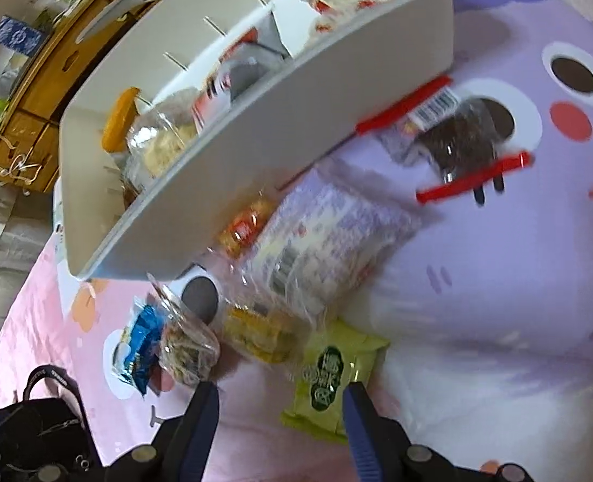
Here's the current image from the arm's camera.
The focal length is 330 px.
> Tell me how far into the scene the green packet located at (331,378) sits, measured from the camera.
17.3 centimeters
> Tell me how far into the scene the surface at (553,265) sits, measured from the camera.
15.0 centimeters
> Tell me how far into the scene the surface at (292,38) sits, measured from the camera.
28.2 centimeters
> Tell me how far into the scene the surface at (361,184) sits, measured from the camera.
21.4 centimeters
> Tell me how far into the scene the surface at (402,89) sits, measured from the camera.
19.4 centimeters
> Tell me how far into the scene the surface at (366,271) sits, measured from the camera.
19.5 centimeters
